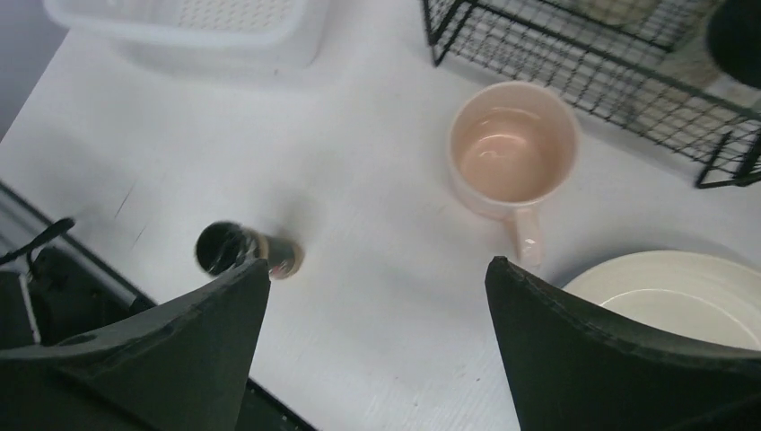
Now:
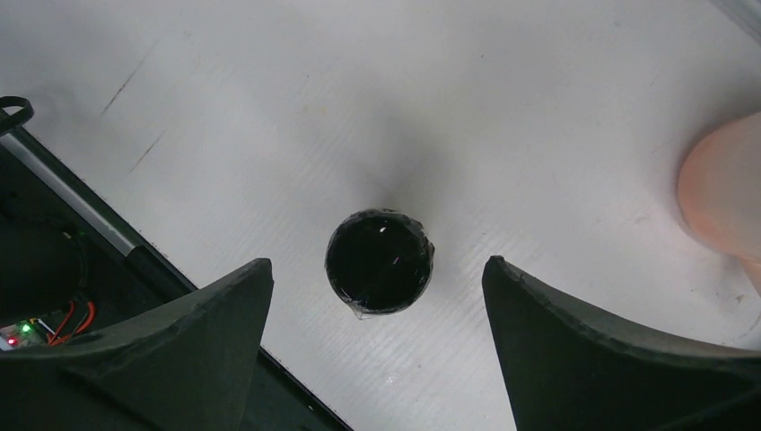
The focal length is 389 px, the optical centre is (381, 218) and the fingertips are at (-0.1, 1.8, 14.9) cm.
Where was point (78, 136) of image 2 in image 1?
[102, 234]
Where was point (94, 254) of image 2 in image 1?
[111, 306]
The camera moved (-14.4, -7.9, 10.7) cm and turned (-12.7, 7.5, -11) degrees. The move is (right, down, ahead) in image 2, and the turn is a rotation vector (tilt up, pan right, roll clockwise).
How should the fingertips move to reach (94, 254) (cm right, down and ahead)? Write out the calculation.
Same point in image 1: (111, 306)
Lens distortion: small
Without the rotation = (111, 306) rotated by (12.7, -7.5, 11) degrees = (26, 160)
Disparity in y = 160 - 254 = -94 px
Pixels from centre = 160 - 218 = -58 px
Depth = (focal length * move down - pixels from centre * move ahead) / disparity = (389 * (-7.9) - (-58) * 10.7) / (-94) = (-3073.1 - (-620.6)) / (-94) = -2452.5 / (-94) = 26.1 cm
Right of the camera: about -19.5 cm
Down from the camera: about 2.4 cm
Offset = (right, down, depth) - fingertips = (-19.5, 2.4, 26.1) - (-0.1, 1.8, 14.9) = (-19.4, 0.6, 11.2) cm
If I closed now, would that point be between the fingertips? no
